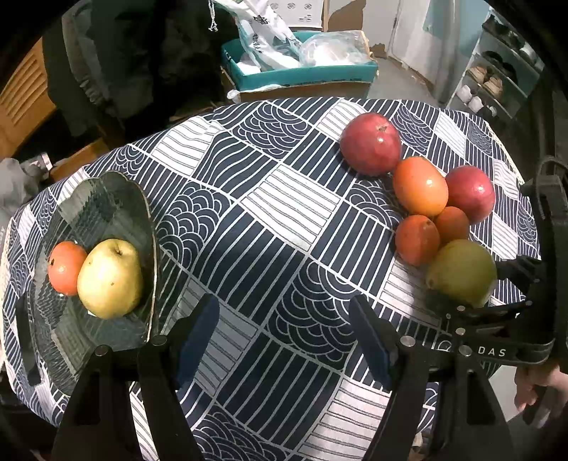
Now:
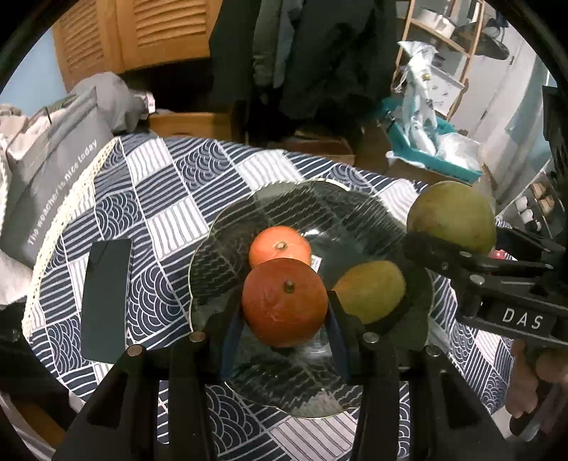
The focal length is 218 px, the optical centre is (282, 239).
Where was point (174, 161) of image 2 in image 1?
[35, 218]
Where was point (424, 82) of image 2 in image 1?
[241, 4]
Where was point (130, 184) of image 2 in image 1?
[22, 250]
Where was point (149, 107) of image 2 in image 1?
[47, 165]
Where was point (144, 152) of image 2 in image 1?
[23, 220]
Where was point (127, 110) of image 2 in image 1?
[25, 182]
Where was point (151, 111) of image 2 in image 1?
[49, 168]
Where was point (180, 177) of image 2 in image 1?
[39, 228]
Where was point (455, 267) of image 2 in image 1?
on the gripper
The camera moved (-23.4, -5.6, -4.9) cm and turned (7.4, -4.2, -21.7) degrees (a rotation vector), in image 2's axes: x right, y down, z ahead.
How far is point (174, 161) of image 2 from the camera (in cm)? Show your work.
In image 1: (35, 218)
Lens distortion: too large to triangulate
Estimated depth ~ 28.9 cm
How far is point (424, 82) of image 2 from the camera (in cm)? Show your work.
In image 1: (241, 4)
Lens distortion: too large to triangulate
Estimated depth ~ 33.8 cm
